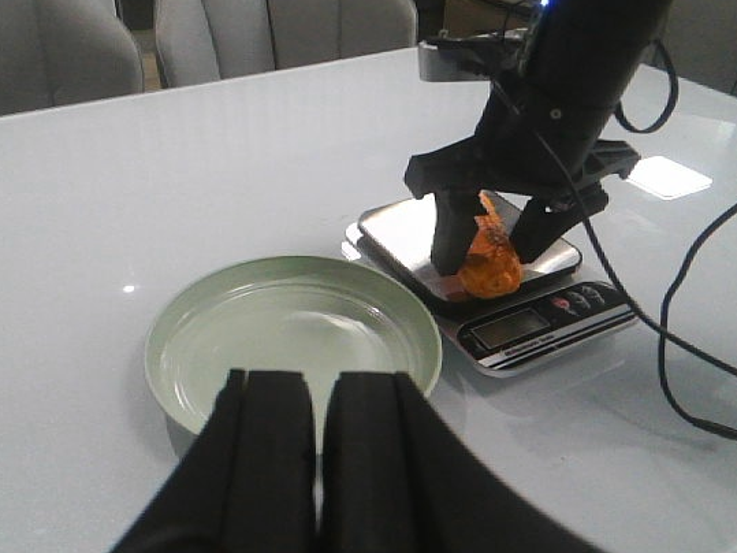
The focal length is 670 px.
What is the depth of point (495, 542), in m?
0.07
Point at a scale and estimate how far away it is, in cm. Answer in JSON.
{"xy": [509, 333], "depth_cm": 46.4}
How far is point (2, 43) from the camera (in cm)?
106.5
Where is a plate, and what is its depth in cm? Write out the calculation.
Pixel: (322, 318)
Endpoints: (151, 332), (439, 367)
Span in the image = √((439 - 151)² + (367 - 332)²) = 290 px
Actual span ≈ 19.7 cm
Distance = focal length · actual span / span in the image = 670 · 19.7 / 290 = 45.5 cm
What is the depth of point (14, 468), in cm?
40.5
